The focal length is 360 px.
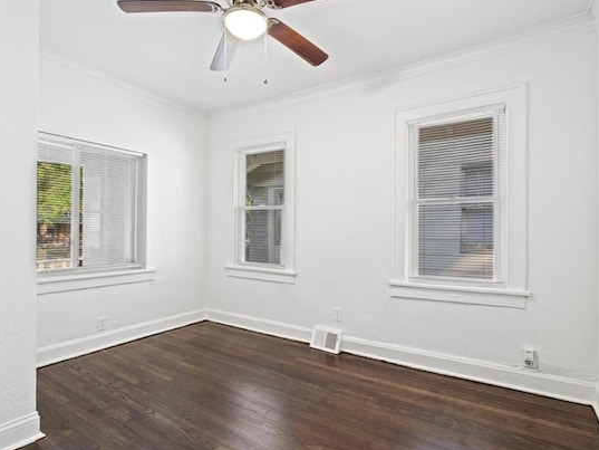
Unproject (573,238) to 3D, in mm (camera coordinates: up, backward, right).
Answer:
(-98, -2612, 2015)

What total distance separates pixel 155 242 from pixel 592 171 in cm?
418

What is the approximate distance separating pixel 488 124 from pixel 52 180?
3.94 metres

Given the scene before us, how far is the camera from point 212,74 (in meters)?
3.57

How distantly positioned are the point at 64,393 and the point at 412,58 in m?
3.90

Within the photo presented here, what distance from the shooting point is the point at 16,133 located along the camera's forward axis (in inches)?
80.1

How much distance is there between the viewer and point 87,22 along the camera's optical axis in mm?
2695

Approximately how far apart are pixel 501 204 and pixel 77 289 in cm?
393

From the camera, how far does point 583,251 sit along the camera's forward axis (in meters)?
2.58

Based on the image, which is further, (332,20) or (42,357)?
(42,357)

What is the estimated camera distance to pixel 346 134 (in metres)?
3.68

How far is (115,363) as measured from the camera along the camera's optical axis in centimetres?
324

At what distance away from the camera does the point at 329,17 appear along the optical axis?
2.59m

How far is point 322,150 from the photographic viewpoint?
3839mm

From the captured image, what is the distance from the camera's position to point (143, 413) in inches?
93.0

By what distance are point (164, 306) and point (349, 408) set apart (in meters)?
2.71

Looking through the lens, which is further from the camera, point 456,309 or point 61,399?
point 456,309

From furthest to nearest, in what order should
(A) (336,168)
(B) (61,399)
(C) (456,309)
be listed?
(A) (336,168) → (C) (456,309) → (B) (61,399)

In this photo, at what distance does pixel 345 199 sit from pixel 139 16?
2.31 meters

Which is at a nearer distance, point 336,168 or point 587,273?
point 587,273

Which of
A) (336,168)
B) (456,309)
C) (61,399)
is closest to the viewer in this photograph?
(61,399)

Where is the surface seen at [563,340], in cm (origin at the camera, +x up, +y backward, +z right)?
(-85, -263, 196)

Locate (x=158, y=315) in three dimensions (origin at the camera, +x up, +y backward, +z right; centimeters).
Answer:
(-107, -423, -166)
